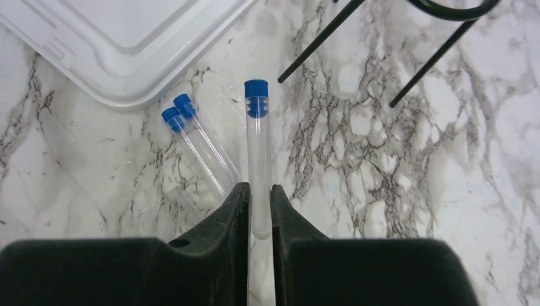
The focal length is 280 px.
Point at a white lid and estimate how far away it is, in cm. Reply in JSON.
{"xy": [124, 44], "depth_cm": 20.9}
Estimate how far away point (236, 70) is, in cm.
24.1
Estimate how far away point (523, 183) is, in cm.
28.6
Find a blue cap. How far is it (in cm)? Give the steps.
Location: (183, 101)
Endpoints: (179, 96), (190, 118)
Size in pixels = sqrt((190 - 179)^2 + (118 - 96)^2) = 25 px
Physical size ≈ 1.9 cm
Depth = focal length * physical size / size in pixels = 280 * 1.9 / 25 = 21.3 cm
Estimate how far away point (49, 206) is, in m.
0.197
